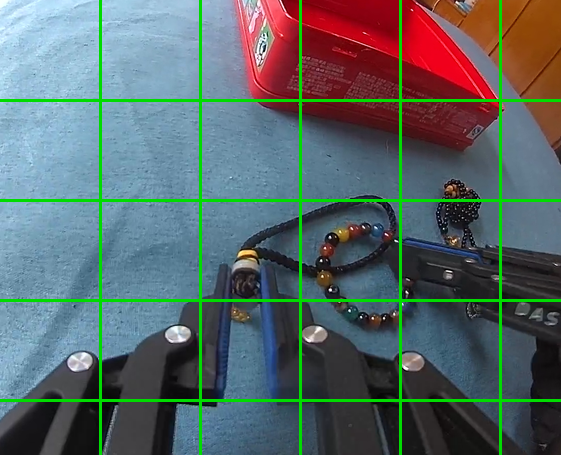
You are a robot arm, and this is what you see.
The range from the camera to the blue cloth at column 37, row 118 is 13.3cm.
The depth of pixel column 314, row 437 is 12.5cm.
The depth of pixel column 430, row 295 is 18.8cm.
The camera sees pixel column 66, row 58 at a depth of 15.7cm.
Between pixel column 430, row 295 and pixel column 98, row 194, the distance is 20.2cm.
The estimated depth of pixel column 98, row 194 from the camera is 13.3cm.
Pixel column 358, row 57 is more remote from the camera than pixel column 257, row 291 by 5.4cm.
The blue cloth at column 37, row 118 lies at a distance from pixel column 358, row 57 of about 19.8cm.
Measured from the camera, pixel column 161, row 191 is 14.6cm away.
